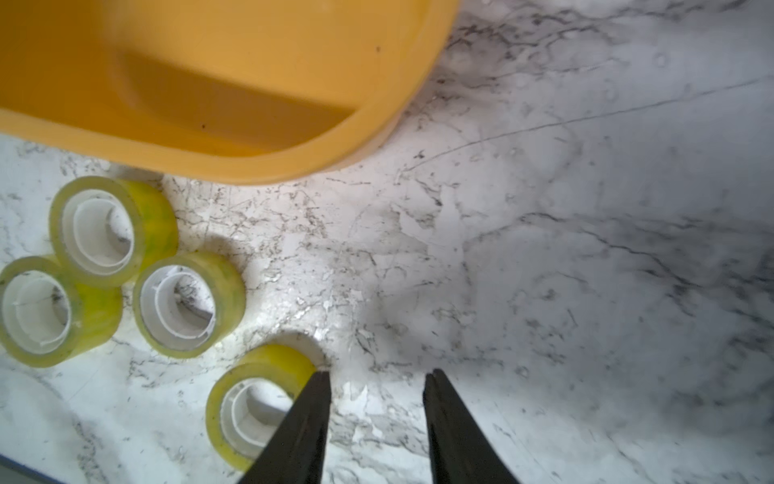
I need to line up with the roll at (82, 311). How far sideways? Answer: left 0.136 metres
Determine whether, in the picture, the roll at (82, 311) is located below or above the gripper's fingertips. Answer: above
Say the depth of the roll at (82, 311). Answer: 0.123 metres
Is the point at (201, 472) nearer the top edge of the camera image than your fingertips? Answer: no
